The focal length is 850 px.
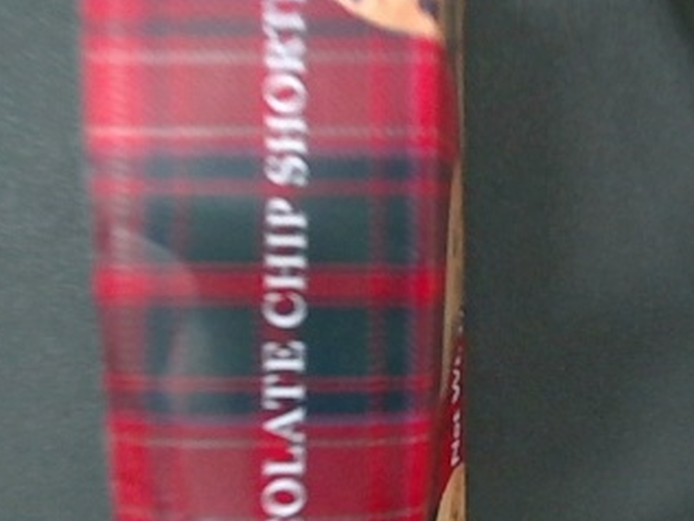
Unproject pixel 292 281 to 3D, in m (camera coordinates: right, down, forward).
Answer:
(-0.006, 0.002, 0.092)

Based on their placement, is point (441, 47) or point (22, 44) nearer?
point (441, 47)

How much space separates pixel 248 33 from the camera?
9.3cm

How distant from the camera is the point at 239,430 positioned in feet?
0.30

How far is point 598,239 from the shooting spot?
0.18 metres

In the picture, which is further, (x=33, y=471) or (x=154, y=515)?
(x=33, y=471)

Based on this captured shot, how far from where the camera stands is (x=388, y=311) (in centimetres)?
9.2

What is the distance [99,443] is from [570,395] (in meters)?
0.10

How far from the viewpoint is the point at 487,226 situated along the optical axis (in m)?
0.18

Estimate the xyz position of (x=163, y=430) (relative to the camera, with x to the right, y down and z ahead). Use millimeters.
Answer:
(-19, 18, 94)

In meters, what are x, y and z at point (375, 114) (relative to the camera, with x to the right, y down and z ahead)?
(0.003, -0.015, 0.092)

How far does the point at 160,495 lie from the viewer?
0.308 feet

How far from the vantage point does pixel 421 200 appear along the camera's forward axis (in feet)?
0.30

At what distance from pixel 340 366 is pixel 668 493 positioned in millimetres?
118

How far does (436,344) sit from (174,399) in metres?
0.03

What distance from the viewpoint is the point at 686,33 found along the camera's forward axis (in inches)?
6.78

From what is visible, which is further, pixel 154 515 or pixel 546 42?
pixel 546 42

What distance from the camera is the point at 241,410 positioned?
0.09 meters

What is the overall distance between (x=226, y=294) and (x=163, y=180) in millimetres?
14

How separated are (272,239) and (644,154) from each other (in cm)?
11.0
